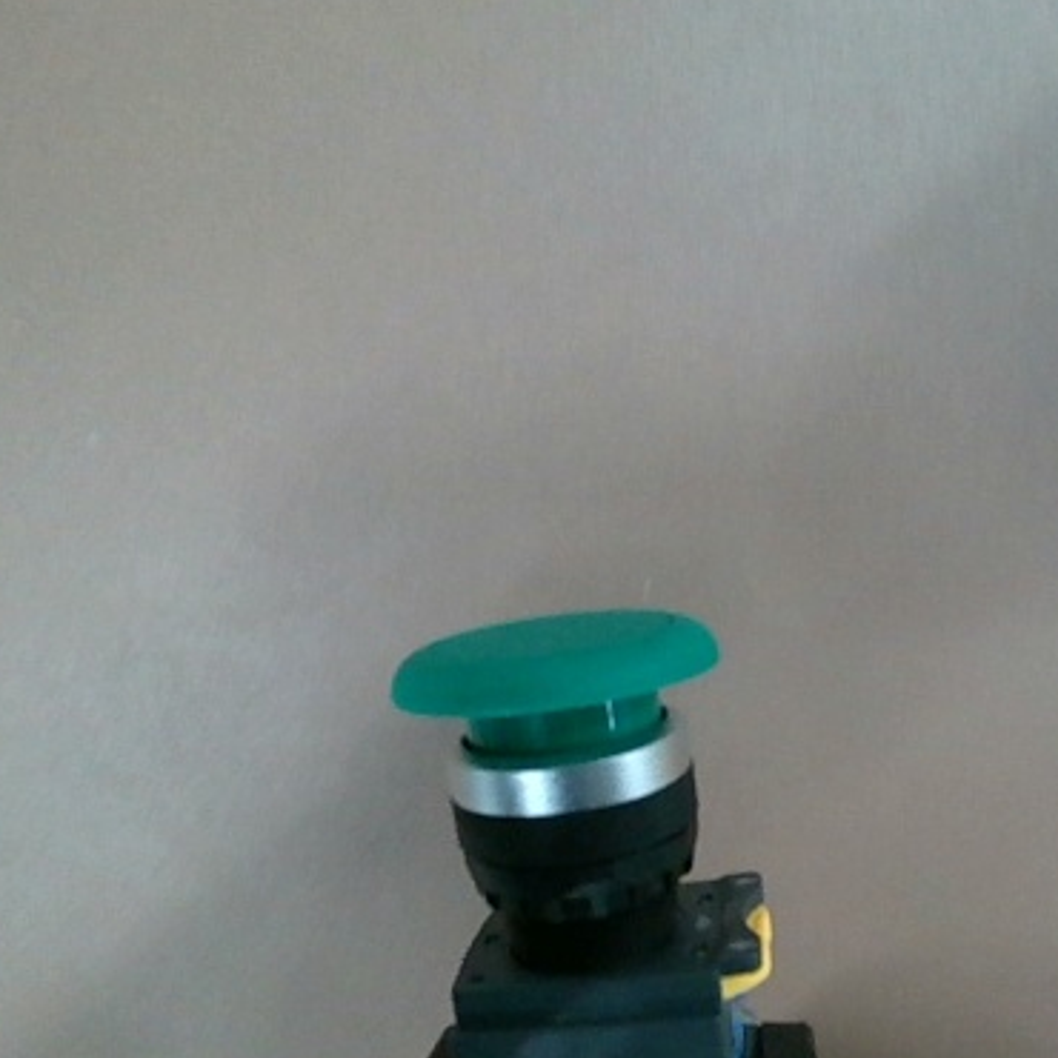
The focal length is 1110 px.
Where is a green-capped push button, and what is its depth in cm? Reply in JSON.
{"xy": [559, 684], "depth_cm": 12.0}
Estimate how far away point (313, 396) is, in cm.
24.2
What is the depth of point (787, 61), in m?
0.219
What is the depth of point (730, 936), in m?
0.132
